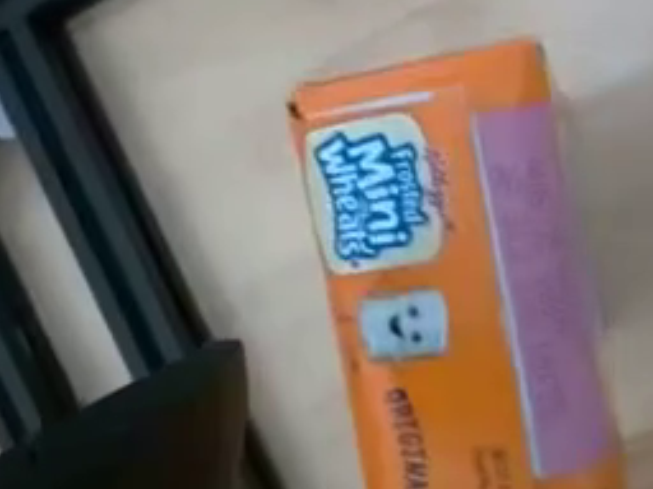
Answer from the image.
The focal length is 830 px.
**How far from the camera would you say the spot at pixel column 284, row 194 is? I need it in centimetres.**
26.0 centimetres

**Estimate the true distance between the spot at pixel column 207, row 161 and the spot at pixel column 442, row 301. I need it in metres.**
0.156 metres

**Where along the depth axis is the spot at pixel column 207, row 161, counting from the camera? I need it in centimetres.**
26.6 centimetres

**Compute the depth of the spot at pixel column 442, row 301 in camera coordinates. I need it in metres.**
0.124 metres

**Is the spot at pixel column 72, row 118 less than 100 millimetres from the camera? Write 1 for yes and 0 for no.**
0

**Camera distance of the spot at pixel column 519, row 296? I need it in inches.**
4.8 inches

